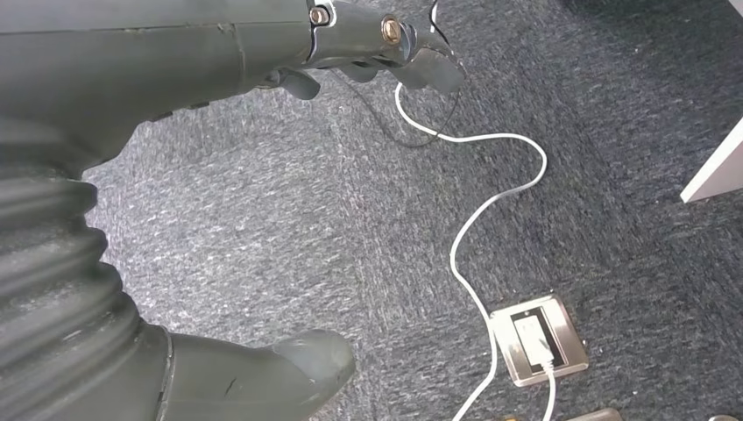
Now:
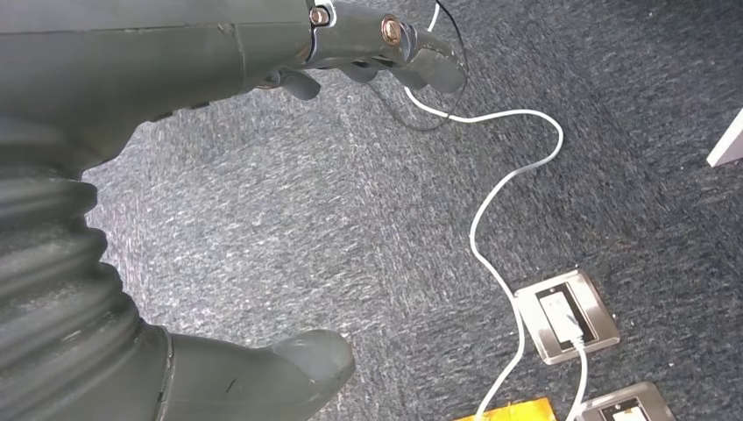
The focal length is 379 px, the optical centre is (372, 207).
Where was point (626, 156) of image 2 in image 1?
[606, 186]
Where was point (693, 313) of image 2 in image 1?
[658, 344]
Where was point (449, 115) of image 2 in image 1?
[437, 133]
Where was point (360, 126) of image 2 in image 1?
[349, 138]
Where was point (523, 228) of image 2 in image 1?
[503, 250]
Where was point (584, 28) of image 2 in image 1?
[573, 58]
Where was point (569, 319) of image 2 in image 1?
[541, 343]
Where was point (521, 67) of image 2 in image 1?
[511, 91]
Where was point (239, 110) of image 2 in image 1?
[230, 113]
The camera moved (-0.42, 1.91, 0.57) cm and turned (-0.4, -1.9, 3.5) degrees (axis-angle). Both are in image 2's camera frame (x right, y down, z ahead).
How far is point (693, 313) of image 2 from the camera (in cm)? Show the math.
Same point in image 1: (658, 344)
Lens distortion: small
Corrected for the turn = (658, 344) rotated by (0.4, 1.9, -3.5) degrees = (686, 326)
Parallax in y = 326 - 313 = 13 px
Pixels from centre = 326 - 207 = 119 px
Depth = (focal length × move down - pixels from centre × move ahead) / parallax = (379 × 1.91 - 119 × 0.57) / 13 = (723.89 - 67.83) / 13 = 656.06 / 13 = 50.5 cm
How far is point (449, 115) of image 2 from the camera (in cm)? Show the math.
Same point in image 1: (437, 133)
Lens distortion: small
Corrected for the turn = (437, 133) rotated by (0.4, 1.9, -3.5) degrees = (445, 126)
Parallax in y = 126 - 115 = 11 px
Pixels from centre = 126 - 207 = -81 px
Depth = (focal length × move down - pixels from centre × move ahead) / parallax = (379 × 1.91 - (-81) × 0.57) / 11 = (723.89 - (-46.17)) / 11 = 770.06 / 11 = 70.0 cm
